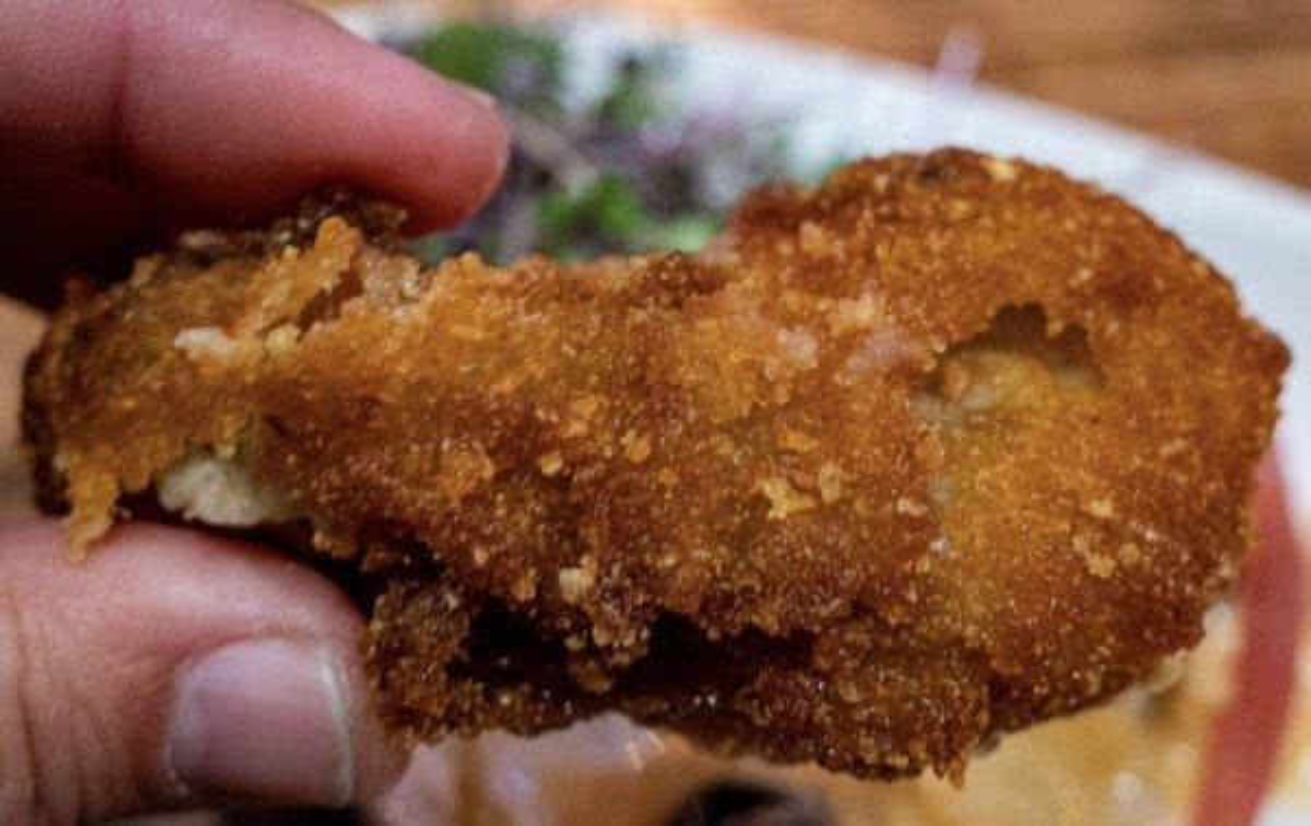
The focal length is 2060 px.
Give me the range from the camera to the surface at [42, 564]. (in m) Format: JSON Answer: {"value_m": 0.155}
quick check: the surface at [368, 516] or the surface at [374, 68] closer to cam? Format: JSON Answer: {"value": "surface at [368, 516]"}
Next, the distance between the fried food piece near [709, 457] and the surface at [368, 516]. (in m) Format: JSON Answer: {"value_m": 0.025}
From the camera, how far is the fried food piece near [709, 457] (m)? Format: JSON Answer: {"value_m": 0.148}
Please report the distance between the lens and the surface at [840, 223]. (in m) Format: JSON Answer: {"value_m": 0.165}
